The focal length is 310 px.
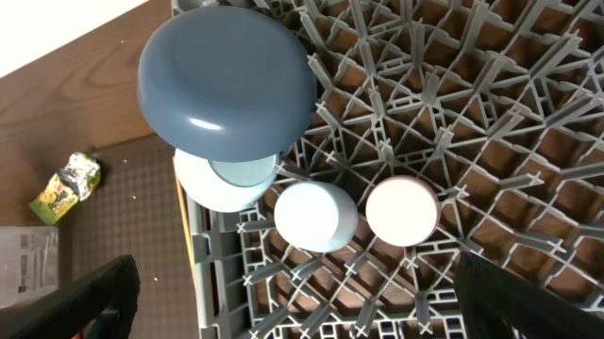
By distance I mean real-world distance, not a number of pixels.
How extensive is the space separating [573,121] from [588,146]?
0.027m

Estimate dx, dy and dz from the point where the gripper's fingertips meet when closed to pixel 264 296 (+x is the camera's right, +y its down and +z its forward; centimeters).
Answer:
(-4.2, 12.6, 28.7)

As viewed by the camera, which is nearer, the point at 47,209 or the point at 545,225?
the point at 545,225

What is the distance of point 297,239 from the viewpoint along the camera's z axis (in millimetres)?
263

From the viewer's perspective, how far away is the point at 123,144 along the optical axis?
50.8 cm

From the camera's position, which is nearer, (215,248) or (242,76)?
(242,76)

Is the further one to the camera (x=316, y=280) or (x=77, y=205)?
(x=77, y=205)

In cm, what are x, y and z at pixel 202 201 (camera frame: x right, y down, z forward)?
(-10.3, 3.7, 32.7)

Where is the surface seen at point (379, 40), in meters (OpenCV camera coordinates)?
(0.097, -0.152, 0.365)

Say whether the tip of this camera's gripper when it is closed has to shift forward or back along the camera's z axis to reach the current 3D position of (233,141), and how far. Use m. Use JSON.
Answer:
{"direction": "forward", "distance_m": 0.197}

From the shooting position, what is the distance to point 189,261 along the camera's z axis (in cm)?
43.3

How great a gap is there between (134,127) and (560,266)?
0.585m

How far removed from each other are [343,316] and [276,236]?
122 mm

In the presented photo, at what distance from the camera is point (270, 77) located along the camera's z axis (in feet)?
1.001

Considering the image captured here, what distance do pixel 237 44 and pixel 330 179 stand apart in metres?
0.182

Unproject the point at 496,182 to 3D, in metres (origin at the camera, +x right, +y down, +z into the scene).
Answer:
(0.202, 0.015, 0.310)

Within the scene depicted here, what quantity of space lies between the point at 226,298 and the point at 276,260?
7.4 centimetres

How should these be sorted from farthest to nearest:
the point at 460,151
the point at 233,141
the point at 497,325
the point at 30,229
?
1. the point at 30,229
2. the point at 460,151
3. the point at 233,141
4. the point at 497,325

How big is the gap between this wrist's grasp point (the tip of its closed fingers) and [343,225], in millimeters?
177

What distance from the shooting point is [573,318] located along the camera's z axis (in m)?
0.064

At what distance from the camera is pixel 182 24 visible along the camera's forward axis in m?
0.309

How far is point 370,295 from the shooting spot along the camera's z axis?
0.344m

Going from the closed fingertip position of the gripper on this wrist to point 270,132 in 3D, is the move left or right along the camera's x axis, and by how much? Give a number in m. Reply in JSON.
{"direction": "left", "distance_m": 0.028}

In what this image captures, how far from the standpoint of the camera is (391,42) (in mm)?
359

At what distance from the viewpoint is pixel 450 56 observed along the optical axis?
345 millimetres

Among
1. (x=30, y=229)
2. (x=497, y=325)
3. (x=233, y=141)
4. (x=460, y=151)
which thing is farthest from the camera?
(x=30, y=229)

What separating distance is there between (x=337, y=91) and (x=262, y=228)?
19.0 centimetres
